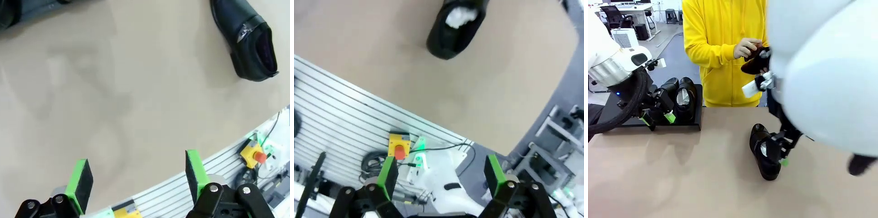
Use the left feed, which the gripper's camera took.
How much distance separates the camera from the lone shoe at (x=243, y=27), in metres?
0.359 metres
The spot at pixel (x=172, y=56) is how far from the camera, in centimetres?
39.2 centimetres
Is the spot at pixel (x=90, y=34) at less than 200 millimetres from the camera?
no
